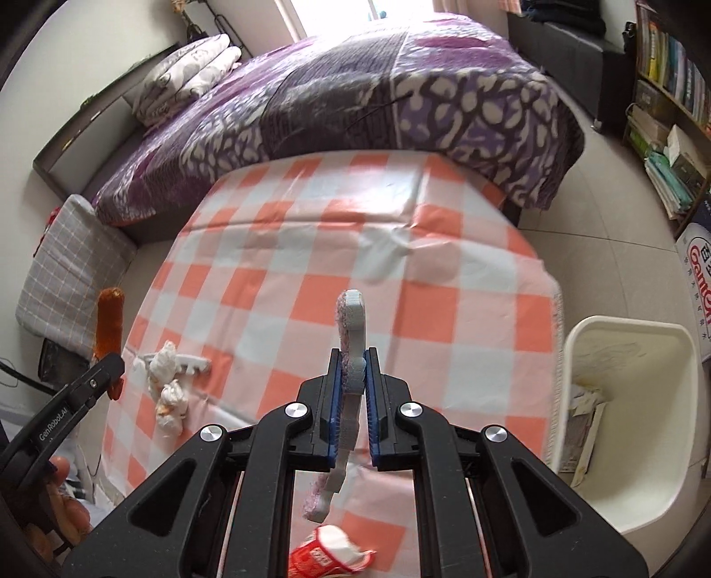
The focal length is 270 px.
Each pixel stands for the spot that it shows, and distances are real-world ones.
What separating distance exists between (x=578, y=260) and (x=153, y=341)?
2.795 ft

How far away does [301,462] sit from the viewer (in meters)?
0.061

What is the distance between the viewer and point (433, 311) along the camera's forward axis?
247 mm

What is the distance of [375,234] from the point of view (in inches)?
11.79

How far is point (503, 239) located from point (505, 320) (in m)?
0.109

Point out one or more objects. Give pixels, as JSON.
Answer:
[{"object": "red-and-white wrapper", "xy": [329, 556]}, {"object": "white bin", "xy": [622, 400]}]

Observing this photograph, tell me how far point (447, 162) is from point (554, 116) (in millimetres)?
219

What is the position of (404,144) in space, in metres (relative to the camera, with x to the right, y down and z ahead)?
(0.080, -0.238, 0.397)

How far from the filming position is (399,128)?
383mm

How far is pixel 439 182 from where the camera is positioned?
331mm

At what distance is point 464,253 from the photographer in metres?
0.265

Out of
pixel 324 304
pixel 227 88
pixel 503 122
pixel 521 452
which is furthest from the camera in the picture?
pixel 227 88

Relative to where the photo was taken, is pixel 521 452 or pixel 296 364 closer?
pixel 521 452

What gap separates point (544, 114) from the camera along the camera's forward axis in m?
0.281

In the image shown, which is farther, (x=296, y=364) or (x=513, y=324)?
(x=296, y=364)

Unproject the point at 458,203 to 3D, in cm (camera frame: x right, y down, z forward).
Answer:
(12.7, -10.8, 31.0)

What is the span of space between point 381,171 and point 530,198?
0.245 meters

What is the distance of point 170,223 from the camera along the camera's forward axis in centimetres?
84.4
